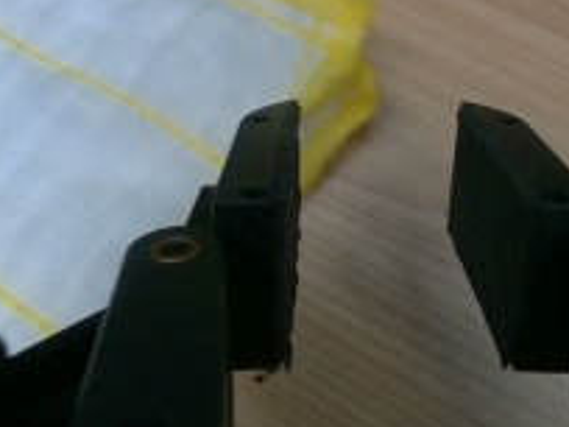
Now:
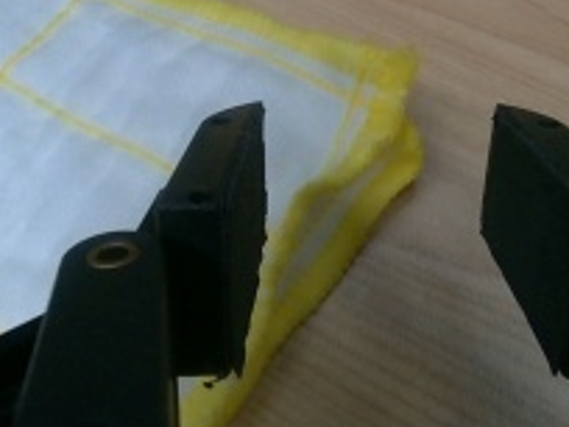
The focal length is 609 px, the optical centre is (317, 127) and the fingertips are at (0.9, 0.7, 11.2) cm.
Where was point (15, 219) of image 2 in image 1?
out of view
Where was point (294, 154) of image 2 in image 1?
[253, 86]
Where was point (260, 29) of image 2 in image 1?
out of view
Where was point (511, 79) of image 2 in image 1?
[466, 30]
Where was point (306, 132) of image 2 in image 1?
[265, 68]
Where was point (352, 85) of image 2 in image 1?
[311, 24]
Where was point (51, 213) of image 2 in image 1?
[9, 141]
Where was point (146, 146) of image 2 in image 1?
[105, 79]
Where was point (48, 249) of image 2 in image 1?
[7, 177]
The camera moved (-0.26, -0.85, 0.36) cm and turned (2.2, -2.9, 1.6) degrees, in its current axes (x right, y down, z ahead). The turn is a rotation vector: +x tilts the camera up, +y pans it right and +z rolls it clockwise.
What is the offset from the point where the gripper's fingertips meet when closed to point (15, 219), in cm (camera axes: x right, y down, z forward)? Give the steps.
Match in image 1: out of view, so can't triangulate
Estimated depth ≈ 13.1 cm
Right of the camera = (x - centre x) · depth / focal length = (15 - 317) · 13.1 / 609 = -6.5 cm
Down from the camera = (y - centre y) · depth / focal length = (219 - 127) · 13.1 / 609 = 2.0 cm
Offset = (right, down, depth) - fingertips = (-6.5, 2.0, 13.1) - (0.9, 0.7, 11.2) = (-7.4, 1.3, 1.9) cm
Is that point where the fingertips would close? no
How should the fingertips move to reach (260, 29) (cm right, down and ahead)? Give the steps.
Match in image 1: out of view, so can't triangulate
Estimated depth ≈ 15.3 cm
Right of the camera = (x - centre x) · depth / focal length = (260 - 317) · 15.3 / 609 = -1.4 cm
Down from the camera = (y - centre y) · depth / focal length = (29 - 127) · 15.3 / 609 = -2.5 cm
Offset = (right, down, depth) - fingertips = (-1.4, -2.5, 15.3) - (0.9, 0.7, 11.2) = (-2.3, -3.2, 4.1) cm
Is that point where the fingertips would close? no
